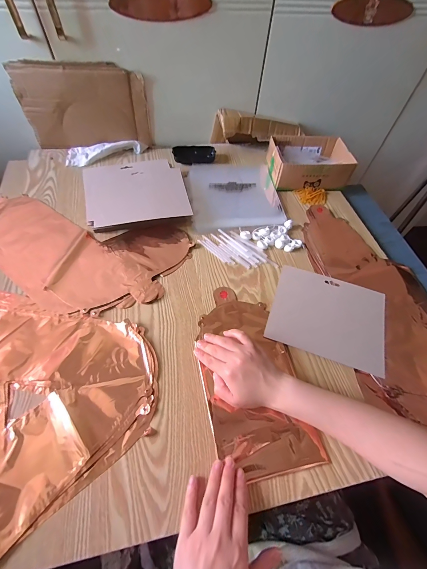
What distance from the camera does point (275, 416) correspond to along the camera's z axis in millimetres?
373

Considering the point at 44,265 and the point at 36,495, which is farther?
the point at 44,265

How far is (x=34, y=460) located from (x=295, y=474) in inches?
13.06

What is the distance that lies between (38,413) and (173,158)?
627 mm

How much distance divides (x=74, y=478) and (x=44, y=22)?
2.585 ft

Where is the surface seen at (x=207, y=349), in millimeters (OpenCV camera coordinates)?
(-10, 101, 406)

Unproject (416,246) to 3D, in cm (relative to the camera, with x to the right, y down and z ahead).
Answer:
(166.7, -30.8, 214.8)

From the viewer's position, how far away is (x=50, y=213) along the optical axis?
57.4 centimetres

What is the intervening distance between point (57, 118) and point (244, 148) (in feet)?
1.604

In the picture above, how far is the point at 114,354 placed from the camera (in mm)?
407

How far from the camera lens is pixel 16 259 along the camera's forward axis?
0.500 meters

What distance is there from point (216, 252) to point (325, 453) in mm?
375

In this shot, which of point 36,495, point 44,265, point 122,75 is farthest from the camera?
point 122,75

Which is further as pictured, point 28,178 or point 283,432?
point 28,178

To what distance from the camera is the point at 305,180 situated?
0.632 meters

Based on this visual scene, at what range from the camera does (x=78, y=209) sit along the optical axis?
0.585 m

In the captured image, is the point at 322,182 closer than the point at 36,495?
No

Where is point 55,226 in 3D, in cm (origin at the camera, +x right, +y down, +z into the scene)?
(-33.4, -12.2, 55.3)

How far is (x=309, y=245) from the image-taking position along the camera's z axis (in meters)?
0.556

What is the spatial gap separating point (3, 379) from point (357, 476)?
1.662 ft

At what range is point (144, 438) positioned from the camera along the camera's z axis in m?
0.352

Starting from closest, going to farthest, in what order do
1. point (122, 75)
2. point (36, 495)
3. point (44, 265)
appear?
point (36, 495) → point (44, 265) → point (122, 75)

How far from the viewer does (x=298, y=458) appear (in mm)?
351
